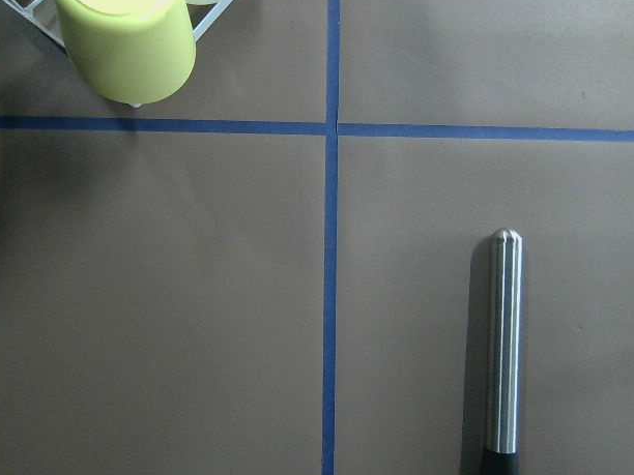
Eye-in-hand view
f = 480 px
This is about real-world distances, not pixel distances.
Checking: how far is pixel (604, 267) from pixel (607, 465)?
Answer:
Estimated: 6.5 inches.
What's the straight distance from pixel (68, 141) over to pixel (224, 171)?
Answer:
4.7 inches or so.
Report the depth value at pixel (68, 141).
Answer:
Maybe 14.7 inches.
Let me know the depth of pixel (318, 122).
Answer:
Its depth is about 15.0 inches.
How far is pixel (495, 49) away from pixel (318, 122)?
Answer:
That's roughly 6.1 inches.
I'd like the distance from the camera to pixel (224, 171).
Answer:
I'd say 14.9 inches.
